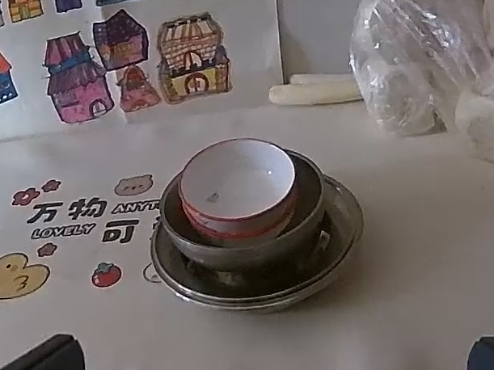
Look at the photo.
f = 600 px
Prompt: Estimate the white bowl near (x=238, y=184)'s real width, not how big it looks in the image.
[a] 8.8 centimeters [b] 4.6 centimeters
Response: a

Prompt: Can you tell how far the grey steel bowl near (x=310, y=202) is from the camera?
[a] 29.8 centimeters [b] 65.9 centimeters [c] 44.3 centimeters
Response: c

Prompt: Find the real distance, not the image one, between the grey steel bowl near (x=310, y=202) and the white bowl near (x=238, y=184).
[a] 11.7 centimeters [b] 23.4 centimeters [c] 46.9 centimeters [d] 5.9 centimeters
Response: d

